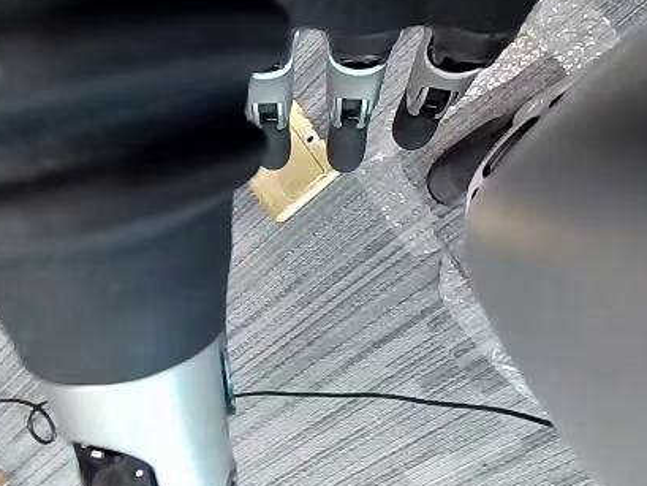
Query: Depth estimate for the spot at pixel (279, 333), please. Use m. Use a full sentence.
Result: The spot at pixel (279, 333) has a depth from the camera of 0.650 m.
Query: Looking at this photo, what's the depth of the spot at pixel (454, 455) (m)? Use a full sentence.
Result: The distance from the camera to the spot at pixel (454, 455) is 0.629 m.
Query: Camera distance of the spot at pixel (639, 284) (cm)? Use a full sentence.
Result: The z-distance from the camera to the spot at pixel (639, 284) is 10.7 cm.
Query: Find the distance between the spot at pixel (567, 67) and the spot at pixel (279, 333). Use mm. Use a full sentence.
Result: As the crow flies, the spot at pixel (567, 67) to the spot at pixel (279, 333) is 454 mm.
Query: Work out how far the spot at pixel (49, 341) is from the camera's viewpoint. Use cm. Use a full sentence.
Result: From where the picture was taken, the spot at pixel (49, 341) is about 5.9 cm away.
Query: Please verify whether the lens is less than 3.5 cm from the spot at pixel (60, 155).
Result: no
